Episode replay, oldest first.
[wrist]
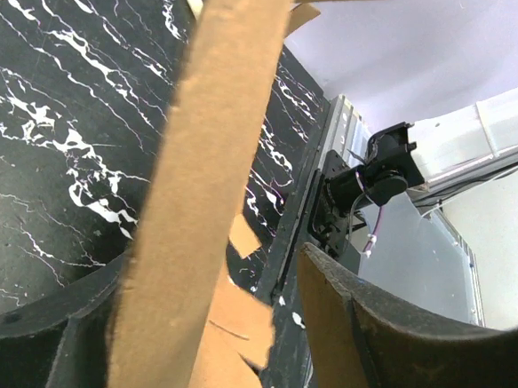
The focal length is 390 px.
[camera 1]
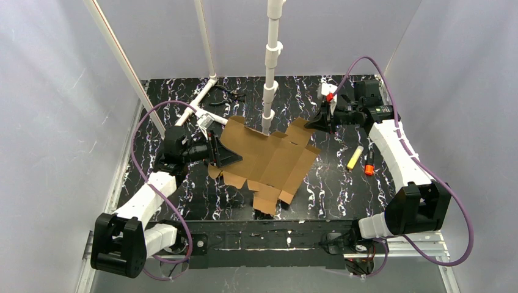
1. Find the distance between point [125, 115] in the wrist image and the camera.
Its depth is about 38.8 centimeters.
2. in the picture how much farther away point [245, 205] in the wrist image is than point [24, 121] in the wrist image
About 16.1 centimeters.
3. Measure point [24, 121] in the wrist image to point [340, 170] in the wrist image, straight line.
Somewhere around 49.6 centimeters.
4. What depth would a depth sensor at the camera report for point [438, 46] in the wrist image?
Roughly 70.5 centimeters.
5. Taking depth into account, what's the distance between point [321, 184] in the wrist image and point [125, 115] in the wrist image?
It comes to 32.4 centimeters.
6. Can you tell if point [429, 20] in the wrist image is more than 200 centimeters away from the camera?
No
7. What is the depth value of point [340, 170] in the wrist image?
Estimated at 67.2 centimeters.
